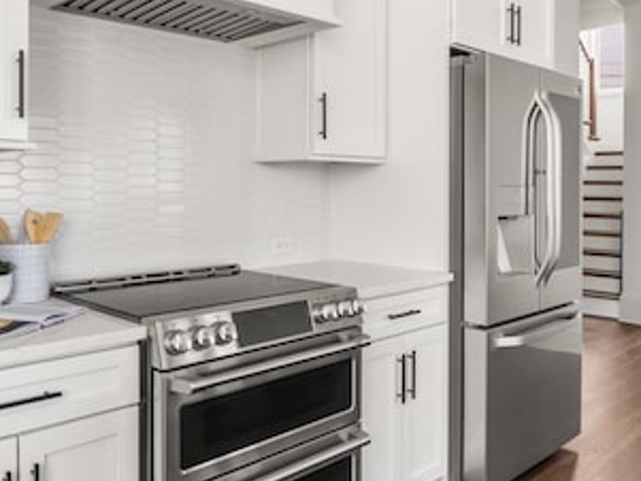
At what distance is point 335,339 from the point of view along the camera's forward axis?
2164 millimetres

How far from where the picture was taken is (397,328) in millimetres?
2571

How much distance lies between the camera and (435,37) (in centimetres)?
277

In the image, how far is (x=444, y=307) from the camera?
279 cm

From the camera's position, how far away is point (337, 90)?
2759 mm

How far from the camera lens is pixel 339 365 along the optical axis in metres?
2.19

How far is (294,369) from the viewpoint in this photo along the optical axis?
202 cm

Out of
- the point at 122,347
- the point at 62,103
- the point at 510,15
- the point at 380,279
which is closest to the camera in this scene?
the point at 122,347

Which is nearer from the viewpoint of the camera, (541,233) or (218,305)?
(218,305)

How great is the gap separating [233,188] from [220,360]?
1139mm

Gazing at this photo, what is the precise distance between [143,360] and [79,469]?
11.9 inches

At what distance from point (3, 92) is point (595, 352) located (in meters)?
4.71

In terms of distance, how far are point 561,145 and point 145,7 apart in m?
1.90

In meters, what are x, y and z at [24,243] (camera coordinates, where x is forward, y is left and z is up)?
(2.01, 0.91, -0.01)

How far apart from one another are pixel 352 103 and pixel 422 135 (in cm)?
32

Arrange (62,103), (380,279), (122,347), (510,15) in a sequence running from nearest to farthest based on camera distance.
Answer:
(122,347)
(62,103)
(380,279)
(510,15)

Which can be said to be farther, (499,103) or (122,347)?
(499,103)

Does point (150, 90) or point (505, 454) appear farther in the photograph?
point (505, 454)

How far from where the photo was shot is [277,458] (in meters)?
1.99

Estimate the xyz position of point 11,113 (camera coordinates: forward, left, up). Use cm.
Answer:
(174, 83, 34)

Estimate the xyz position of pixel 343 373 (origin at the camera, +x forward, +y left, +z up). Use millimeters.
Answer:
(2212, -70, -432)

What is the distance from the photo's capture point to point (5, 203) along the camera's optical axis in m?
2.07

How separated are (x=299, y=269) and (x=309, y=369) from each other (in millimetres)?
896
